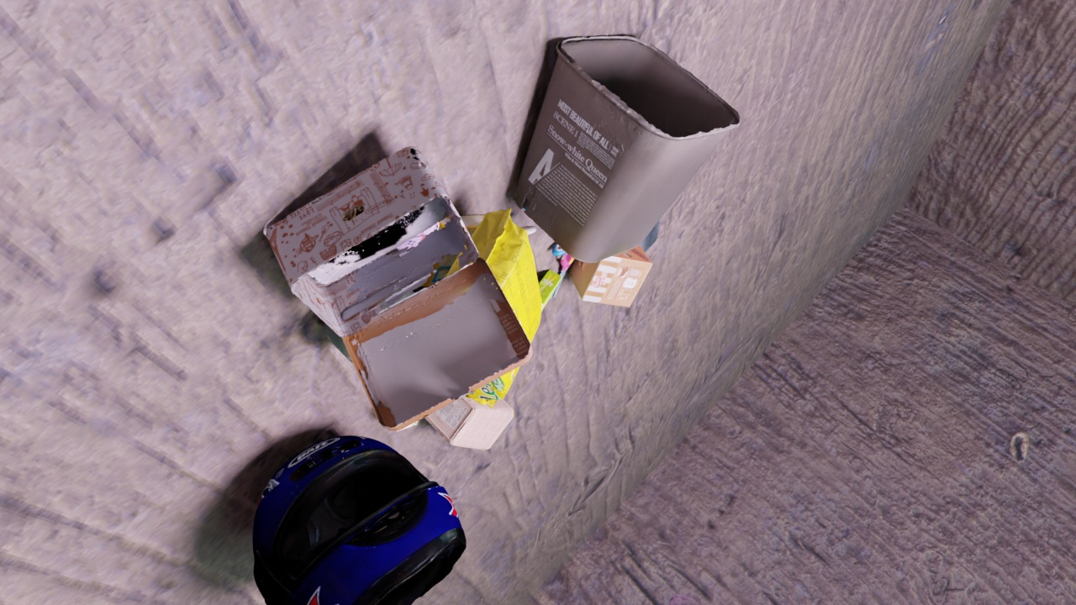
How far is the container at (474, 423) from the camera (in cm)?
125.4
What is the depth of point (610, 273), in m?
1.240
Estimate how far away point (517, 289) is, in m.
0.933
